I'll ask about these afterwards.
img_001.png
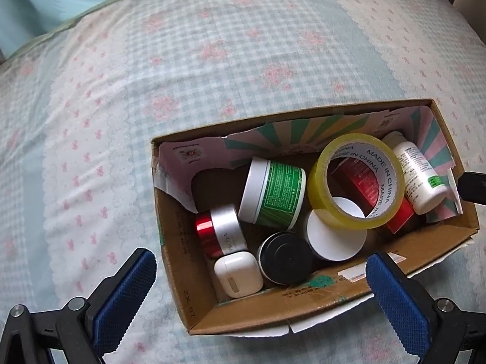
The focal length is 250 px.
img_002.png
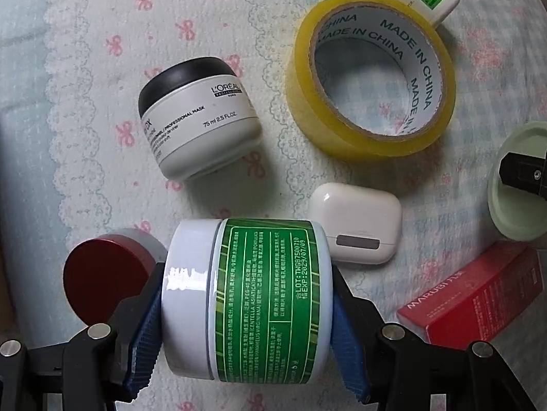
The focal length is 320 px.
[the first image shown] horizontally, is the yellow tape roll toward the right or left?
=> right
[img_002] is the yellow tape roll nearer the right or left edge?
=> right
